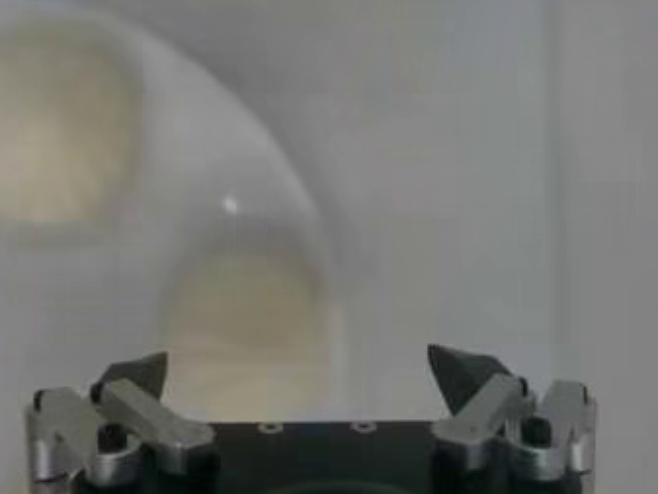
> Tell me the distance from the viewpoint to the baozi near (248, 329).
I'd say 33.5 centimeters.
> What's the z-distance of pixel (295, 313) from the camera?
Around 35.1 centimeters.
> Distance, the baozi near (248, 329) to pixel (391, 81)?
Close to 17.9 centimeters.
> What depth does the camera see pixel (391, 81) at?
Close to 40.2 centimeters.
